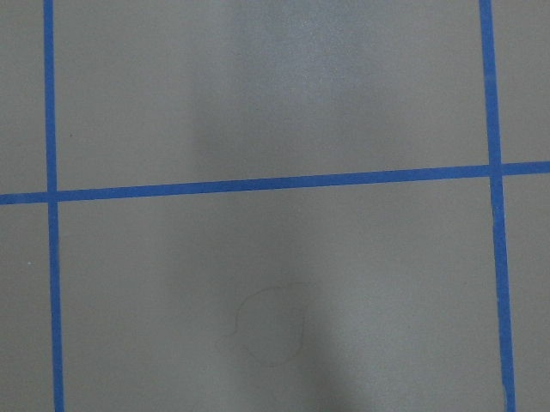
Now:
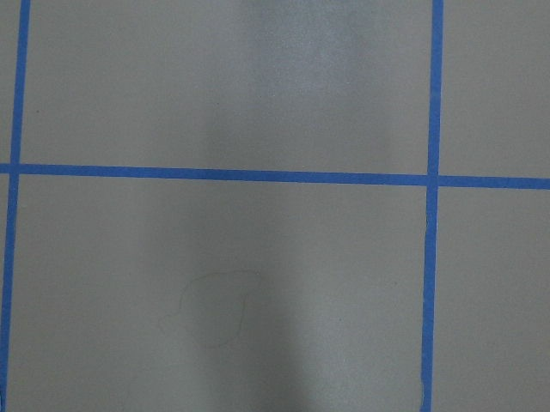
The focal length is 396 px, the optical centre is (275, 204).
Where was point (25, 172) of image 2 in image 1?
[63, 200]
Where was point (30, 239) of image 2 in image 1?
[75, 267]
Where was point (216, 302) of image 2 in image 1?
[274, 318]
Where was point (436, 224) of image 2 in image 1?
[503, 216]
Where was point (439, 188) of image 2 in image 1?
[504, 177]
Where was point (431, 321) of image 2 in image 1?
[508, 320]
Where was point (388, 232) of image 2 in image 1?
[451, 229]
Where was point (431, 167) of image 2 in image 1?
[493, 156]
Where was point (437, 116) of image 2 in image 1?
[494, 100]
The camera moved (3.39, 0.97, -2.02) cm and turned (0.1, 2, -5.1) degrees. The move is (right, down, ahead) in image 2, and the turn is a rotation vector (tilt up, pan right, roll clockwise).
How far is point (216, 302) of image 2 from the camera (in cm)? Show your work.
Match in image 1: (274, 318)
Lens distortion: small
Corrected for the turn = (274, 318) rotated by (-0.1, -2, 5.1) degrees = (250, 318)
Parallax in x = 250 − 216 = 34 px
Pixels from centre = 250 − 275 = -25 px
Depth = (focal length × move right − pixels from centre × move ahead) / parallax = (396 × 3.39 − (-25) × (-2.02)) / 34 = (1342.44 − 50.5) / 34 = 1291.94 / 34 = 38.0 cm
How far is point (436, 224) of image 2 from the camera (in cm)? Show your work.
Match in image 1: (503, 216)
Lens distortion: small
Corrected for the turn = (503, 216) rotated by (-0.1, -2, 5.1) degrees = (483, 236)
Parallax in x = 483 − 436 = 47 px
Pixels from centre = 483 − 275 = 208 px
Depth = (focal length × move right − pixels from centre × move ahead) / parallax = (396 × 3.39 − 208 × (-2.02)) / 47 = (1342.44 − (-420.16)) / 47 = 1762.6 / 47 = 37.5 cm
